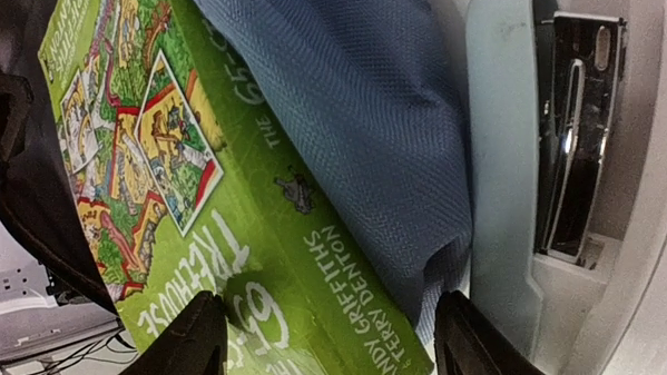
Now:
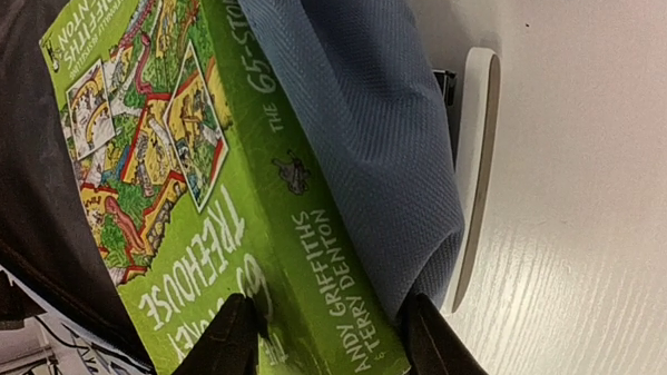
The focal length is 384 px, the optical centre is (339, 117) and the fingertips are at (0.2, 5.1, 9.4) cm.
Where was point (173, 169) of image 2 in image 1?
[150, 189]
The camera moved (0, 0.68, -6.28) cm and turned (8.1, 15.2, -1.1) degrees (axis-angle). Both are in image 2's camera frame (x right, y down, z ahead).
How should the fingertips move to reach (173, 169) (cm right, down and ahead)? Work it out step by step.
In image 1: (150, 189)
Lens distortion: large, but it mostly cancels out here
Corrected for the turn = (150, 189) rotated by (-8.1, -15.2, 1.1) degrees = (-15, 263)
Parallax in x = -15 - 173 = -188 px
Pixels from centre = -15 - 339 = -354 px
Depth = (focal length · move right - pixels from centre · move ahead) / parallax = (384 · 0 - (-354) · (-6.28)) / (-188) = (0 - 2223.12) / (-188) = -2223.12 / (-188) = 11.8 cm
Right of the camera ≈ -5.5 cm
Down from the camera ≈ 1.7 cm
From the fingertips = (right, down, depth) - fingertips = (-5.5, 1.7, 11.8) - (0.2, 5.1, 9.4) = (-5.7, -3.4, 2.4) cm
Between the fingers? no
